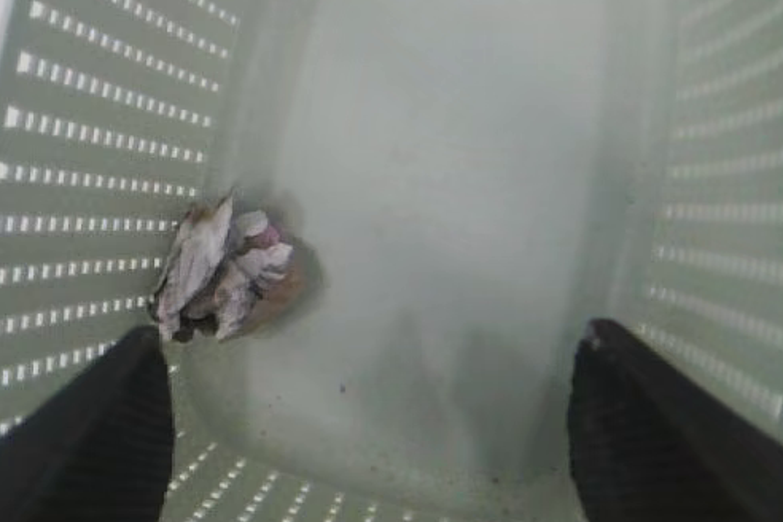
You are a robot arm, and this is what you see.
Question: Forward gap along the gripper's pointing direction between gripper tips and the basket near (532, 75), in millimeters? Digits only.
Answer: 120

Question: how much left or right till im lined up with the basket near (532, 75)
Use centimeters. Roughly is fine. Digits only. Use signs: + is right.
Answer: 5

